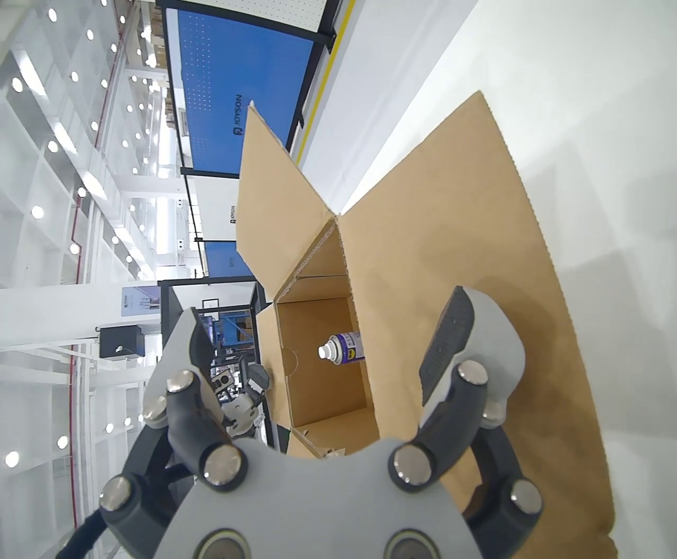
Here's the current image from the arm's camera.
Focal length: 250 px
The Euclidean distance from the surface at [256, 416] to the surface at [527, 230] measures 52.6 centimetres.
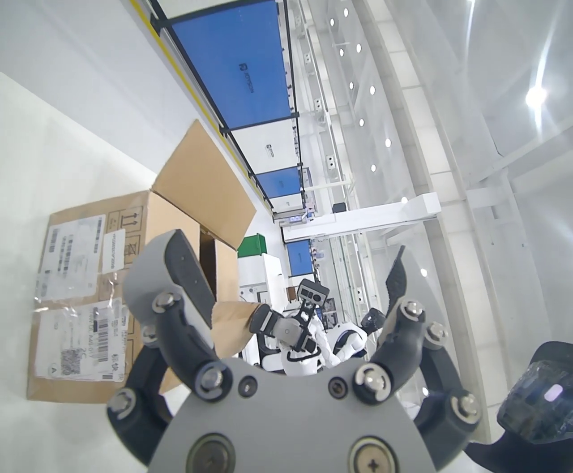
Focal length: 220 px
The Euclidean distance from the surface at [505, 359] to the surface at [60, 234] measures 648.8 centimetres.
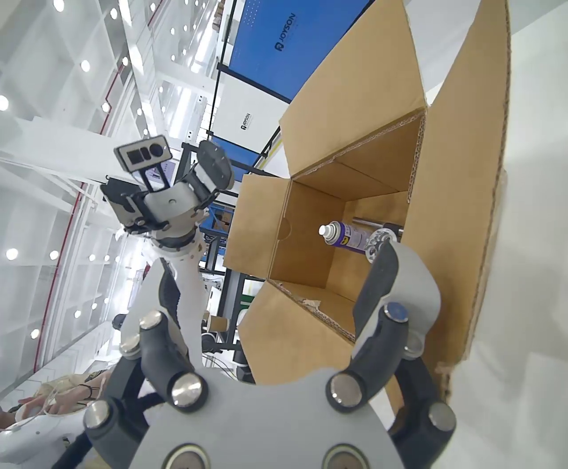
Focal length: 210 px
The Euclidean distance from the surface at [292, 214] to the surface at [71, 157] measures 355.6 centimetres.
